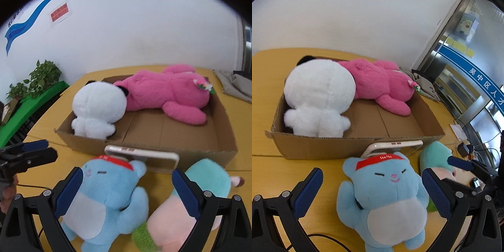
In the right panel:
Input: I want to know how far the shallow cardboard box at (320, 146) is from the white plush at (318, 97). Use cm. Return JSON.
Output: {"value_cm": 8.2}
Input: Give an estimate of the distance between the blue bear at (384, 198) and the spot at (348, 163). Use cm. Return JSON.
Output: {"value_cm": 9.8}
Input: Which has the larger depth value, the white phone at (391, 146) or the pink plush at (376, 85)? Return JSON.
Output: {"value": "pink plush"}
Input: need distance the spot at (462, 139) to the pink plush at (376, 85)
Use cm. Return JSON.
Output: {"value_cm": 61.2}
Input: How much more remote from the camera is the shallow cardboard box at (320, 146) than the blue bear at (384, 198)? Use cm. Return JSON.
Output: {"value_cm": 2.8}
